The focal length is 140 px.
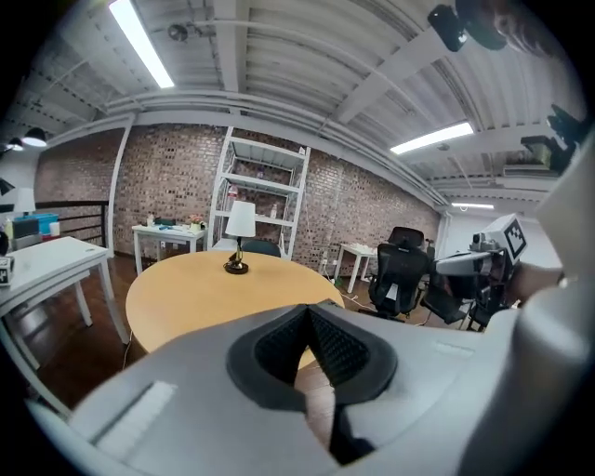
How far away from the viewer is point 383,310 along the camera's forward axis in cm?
126.1

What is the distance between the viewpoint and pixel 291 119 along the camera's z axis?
1764 mm

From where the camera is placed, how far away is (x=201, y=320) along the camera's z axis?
0.346m

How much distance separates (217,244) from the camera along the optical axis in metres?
1.621

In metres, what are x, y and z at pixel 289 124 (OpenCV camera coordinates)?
(-0.179, -1.907, 2.007)

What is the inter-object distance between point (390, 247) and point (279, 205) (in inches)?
67.11

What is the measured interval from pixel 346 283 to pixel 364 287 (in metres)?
0.391

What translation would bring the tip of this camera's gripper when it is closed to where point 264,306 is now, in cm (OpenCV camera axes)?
(-14.7, 22.0, 39.4)

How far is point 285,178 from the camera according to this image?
2.235 m

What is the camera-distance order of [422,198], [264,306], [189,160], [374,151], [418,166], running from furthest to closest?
[422,198], [418,166], [374,151], [189,160], [264,306]

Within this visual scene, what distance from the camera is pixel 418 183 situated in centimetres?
279.6

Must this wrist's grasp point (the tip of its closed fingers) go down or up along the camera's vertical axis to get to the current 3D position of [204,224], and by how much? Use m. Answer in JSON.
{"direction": "up", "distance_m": 0.214}

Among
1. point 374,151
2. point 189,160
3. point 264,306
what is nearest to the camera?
point 264,306

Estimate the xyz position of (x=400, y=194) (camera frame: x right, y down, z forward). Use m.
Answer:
(2.581, -1.074, 3.100)

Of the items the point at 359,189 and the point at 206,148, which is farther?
the point at 359,189

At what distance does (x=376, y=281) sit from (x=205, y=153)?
2978 mm

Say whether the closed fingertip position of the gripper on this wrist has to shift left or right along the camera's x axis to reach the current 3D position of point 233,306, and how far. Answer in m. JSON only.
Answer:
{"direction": "left", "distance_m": 0.254}

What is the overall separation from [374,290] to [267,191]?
201.3 cm

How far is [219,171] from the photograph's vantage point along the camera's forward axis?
133.0cm

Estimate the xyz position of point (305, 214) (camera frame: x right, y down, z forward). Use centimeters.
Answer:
(9.2, -38.6, 243.1)

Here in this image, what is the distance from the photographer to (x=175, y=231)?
49.85 inches

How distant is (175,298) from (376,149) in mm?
3014

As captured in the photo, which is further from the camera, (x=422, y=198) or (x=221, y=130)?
(x=422, y=198)

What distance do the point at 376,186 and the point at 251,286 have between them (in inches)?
127.78

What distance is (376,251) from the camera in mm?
2439

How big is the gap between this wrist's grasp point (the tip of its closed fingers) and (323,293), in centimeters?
64.3

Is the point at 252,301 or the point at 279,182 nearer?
the point at 252,301
